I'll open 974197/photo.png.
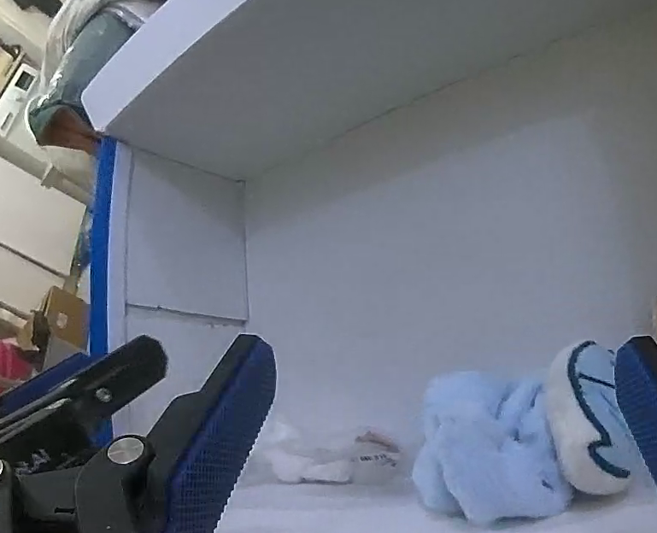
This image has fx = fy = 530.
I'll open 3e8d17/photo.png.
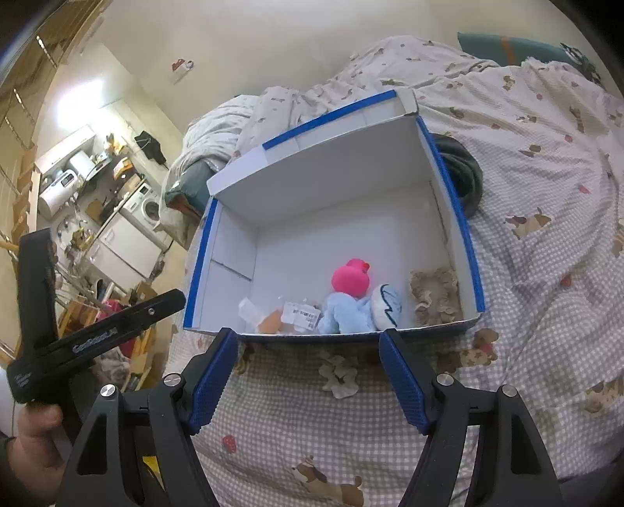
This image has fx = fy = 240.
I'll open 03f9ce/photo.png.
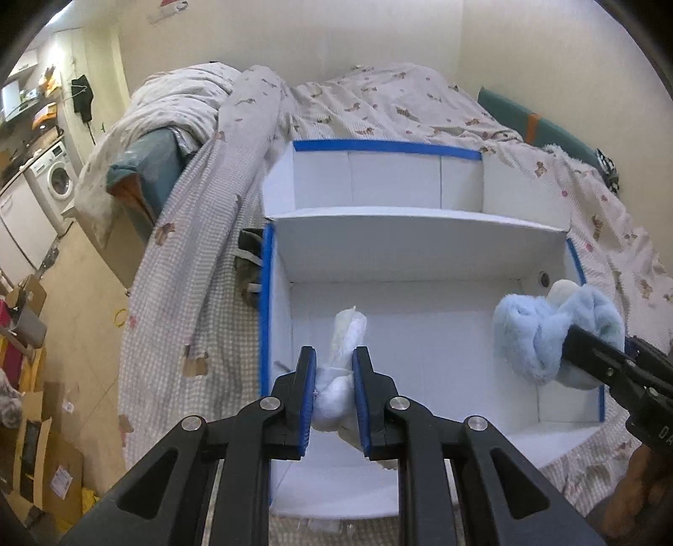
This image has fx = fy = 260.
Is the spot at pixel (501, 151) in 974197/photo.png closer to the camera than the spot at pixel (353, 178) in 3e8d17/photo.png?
Yes

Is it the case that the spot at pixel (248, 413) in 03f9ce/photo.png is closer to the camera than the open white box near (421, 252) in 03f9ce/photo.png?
Yes

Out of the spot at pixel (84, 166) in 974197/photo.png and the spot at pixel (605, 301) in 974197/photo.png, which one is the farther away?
The spot at pixel (84, 166) in 974197/photo.png

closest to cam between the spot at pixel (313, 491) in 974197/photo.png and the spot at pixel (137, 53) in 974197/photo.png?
The spot at pixel (313, 491) in 974197/photo.png

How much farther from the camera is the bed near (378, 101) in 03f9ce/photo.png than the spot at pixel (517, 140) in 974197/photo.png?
602 millimeters

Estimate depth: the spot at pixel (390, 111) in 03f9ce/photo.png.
About 833 millimeters

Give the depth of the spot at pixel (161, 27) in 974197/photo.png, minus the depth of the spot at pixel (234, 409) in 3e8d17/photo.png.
92 millimeters

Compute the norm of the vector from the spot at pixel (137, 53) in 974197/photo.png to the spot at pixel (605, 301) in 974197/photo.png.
About 344 millimeters

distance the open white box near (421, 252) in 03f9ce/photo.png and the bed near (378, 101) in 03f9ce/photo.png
About 933 millimeters

